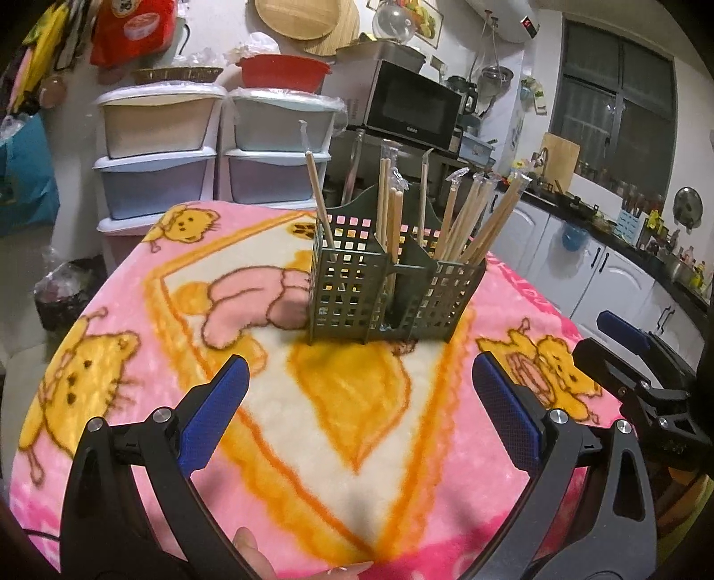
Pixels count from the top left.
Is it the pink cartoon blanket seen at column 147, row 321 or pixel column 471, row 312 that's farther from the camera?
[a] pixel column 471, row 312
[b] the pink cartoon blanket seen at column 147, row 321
[a] pixel column 471, row 312

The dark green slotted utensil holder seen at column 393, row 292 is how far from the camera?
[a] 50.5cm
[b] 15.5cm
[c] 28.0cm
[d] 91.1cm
[c] 28.0cm

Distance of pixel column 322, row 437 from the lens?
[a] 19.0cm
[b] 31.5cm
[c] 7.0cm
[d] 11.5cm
[a] 19.0cm

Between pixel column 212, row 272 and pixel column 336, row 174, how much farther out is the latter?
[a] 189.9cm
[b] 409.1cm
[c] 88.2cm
[c] 88.2cm

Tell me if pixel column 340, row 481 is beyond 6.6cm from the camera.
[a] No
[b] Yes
[b] Yes

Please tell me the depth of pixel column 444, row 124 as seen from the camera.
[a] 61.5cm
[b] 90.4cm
[b] 90.4cm

